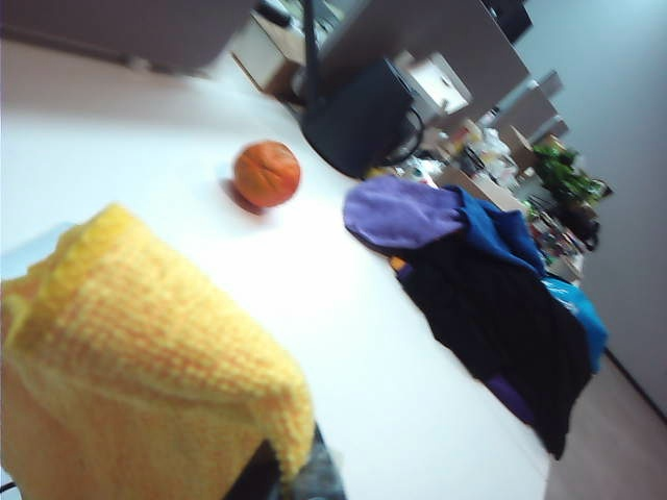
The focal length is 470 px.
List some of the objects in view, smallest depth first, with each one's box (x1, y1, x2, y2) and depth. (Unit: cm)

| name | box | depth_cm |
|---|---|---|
| orange fruit | [233, 141, 300, 207] | 51.7 |
| black cloth | [399, 235, 591, 458] | 64.5 |
| purple cloth | [485, 375, 535, 425] | 65.4 |
| blue cloth | [542, 277, 609, 373] | 69.2 |
| purple cloth | [344, 175, 466, 251] | 70.7 |
| blue cloth | [445, 185, 546, 277] | 71.5 |

